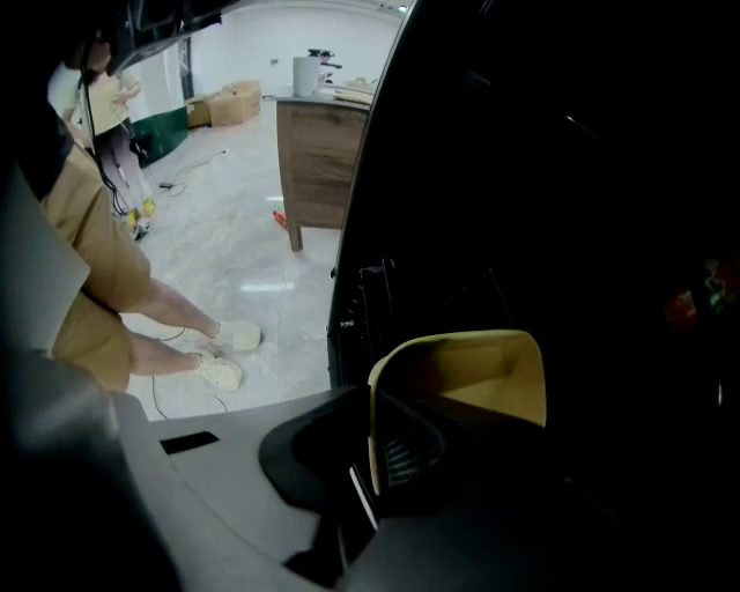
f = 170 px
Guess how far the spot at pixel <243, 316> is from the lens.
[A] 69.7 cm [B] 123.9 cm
A
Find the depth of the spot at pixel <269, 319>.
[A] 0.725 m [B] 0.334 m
A
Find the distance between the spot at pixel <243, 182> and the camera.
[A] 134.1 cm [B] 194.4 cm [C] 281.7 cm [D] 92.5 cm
D
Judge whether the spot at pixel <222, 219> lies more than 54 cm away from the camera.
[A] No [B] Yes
B
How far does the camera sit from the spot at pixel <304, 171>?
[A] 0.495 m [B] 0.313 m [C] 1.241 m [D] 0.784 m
A
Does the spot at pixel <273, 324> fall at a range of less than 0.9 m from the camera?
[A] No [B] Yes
B
